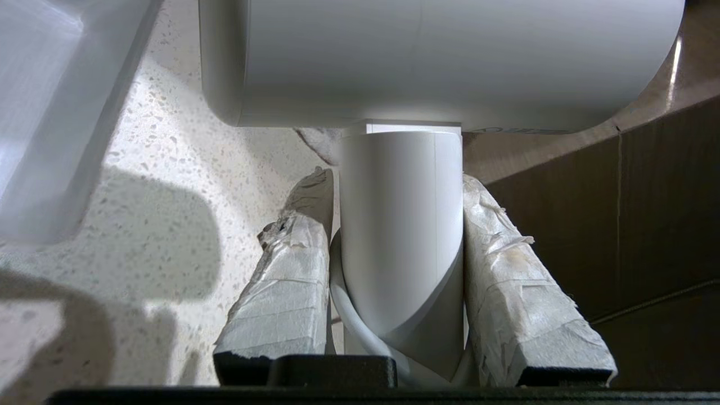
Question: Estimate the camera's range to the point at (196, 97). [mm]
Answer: It's about 319 mm away.

